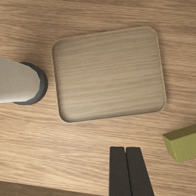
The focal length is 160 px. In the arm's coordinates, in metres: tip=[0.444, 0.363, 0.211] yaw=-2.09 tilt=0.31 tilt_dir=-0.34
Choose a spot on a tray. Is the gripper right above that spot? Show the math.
Tray: at (108, 75)
Where the gripper would land: (121, 118)
Gap right in the image ≈ -0.028 m
Gap up in the image ≈ 0.090 m
Image right, in the arm's axes = (cos(yaw), sin(yaw)) = (cos(-2.09), sin(-2.09)) = (-0.496, -0.868)
Image up, in the arm's axes = (-sin(yaw), cos(yaw)) = (0.868, -0.496)
Move = gap right × image right + gap up × image up = -0.028 × (-0.496, -0.868) + 0.090 × (0.868, -0.496) = (0.092, -0.020) m
Target = tip + move = (0.444, 0.363) + (0.092, -0.020) = (0.536, 0.343) m
Length of the move = √(0.092² + (-0.020)²) = 0.094 m
Lined up (within 0.02 m)? 0.094 ≥ 0.02, so no
